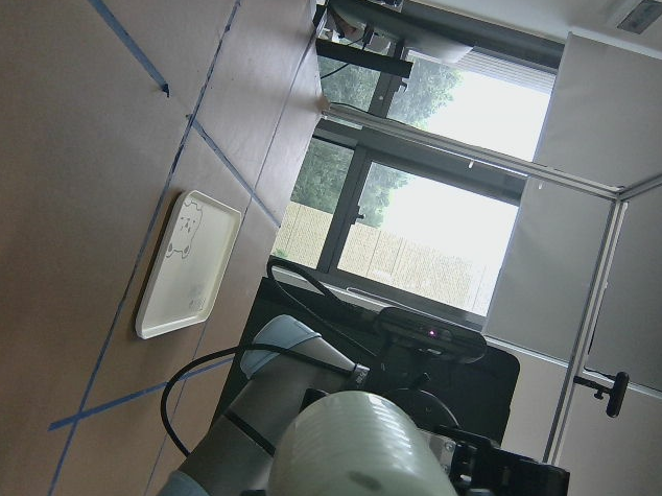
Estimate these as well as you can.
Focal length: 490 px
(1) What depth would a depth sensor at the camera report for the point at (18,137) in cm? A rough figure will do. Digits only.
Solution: 36
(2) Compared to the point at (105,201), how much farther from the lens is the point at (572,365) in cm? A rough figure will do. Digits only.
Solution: 84
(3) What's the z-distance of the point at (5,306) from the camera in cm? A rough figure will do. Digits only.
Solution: 40
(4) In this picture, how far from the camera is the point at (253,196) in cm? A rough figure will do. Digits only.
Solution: 104
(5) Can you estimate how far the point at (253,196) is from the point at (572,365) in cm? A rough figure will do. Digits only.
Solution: 99
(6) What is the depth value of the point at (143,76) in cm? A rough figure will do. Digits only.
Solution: 50
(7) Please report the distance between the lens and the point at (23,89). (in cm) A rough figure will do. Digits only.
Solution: 35
